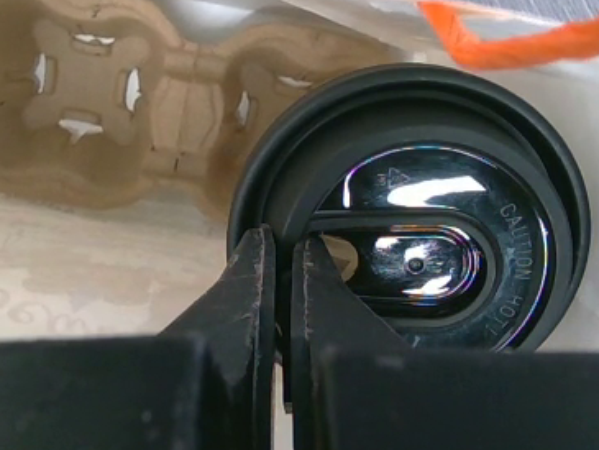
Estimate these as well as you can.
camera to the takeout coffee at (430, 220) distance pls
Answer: 14.4 cm, roughly.
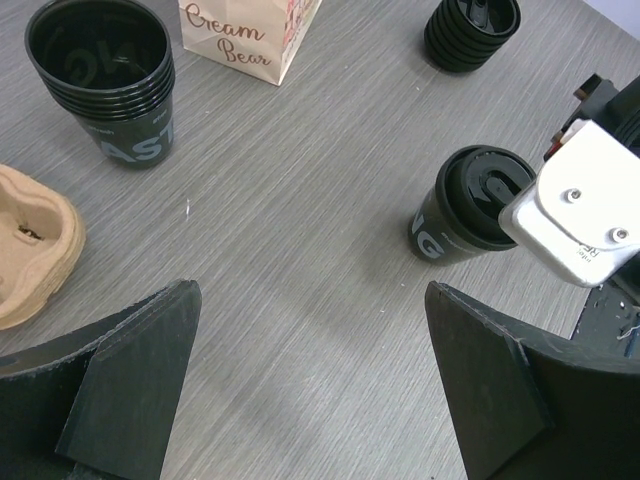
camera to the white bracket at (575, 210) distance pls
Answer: 13.8 cm, roughly.
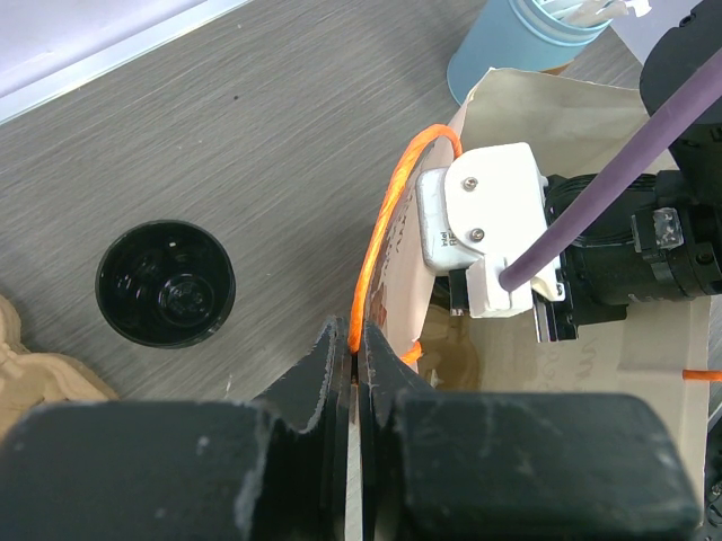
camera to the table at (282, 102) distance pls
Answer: 48.0 cm, roughly.
